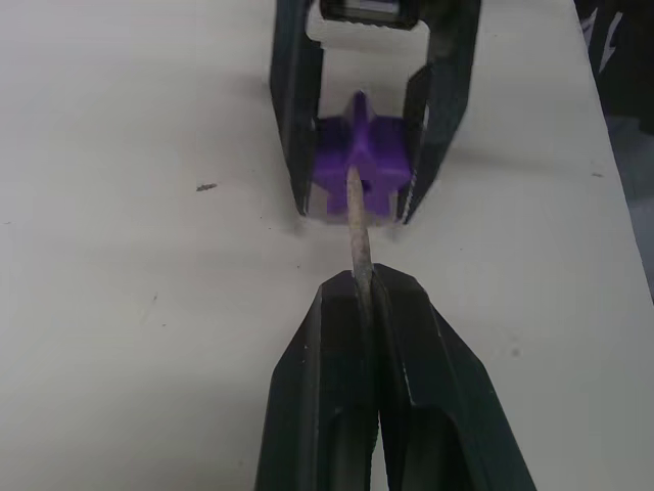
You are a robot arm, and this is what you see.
If you stretched a string from the point at column 425, row 185 straight to the point at column 332, row 284, how long would it be, in centimeters? Round it. Don't use digits. Six centimetres
How far away from the viewer does the point at column 602, row 172 sit, in centimeters? Round it. Don't use digits. Sixteen centimetres
By what amount is the point at column 433, row 160 deeper than the point at column 387, row 347, in centimeters? Round it. Don't use digits. Five centimetres
Quick sanity check: the point at column 344, row 120 more than 5 centimetres out from the camera? Write 1 for yes and 0 for no. 1
Is the point at column 425, row 185 farther from the camera than the point at column 332, row 284? Write 1 for yes and 0 for no. 1
Now find how far the point at column 387, row 347 is from the point at column 602, row 172. [centimeters] Round it. Don't use digits. Fifteen centimetres
The point at column 344, row 120 and the point at column 287, row 137: distance, in centimeters? Round it. Don't use digits. Two centimetres
Give the depth of the point at column 287, row 137 relative to the camera. [centimeters] Round it. Don't use digits. Twelve centimetres
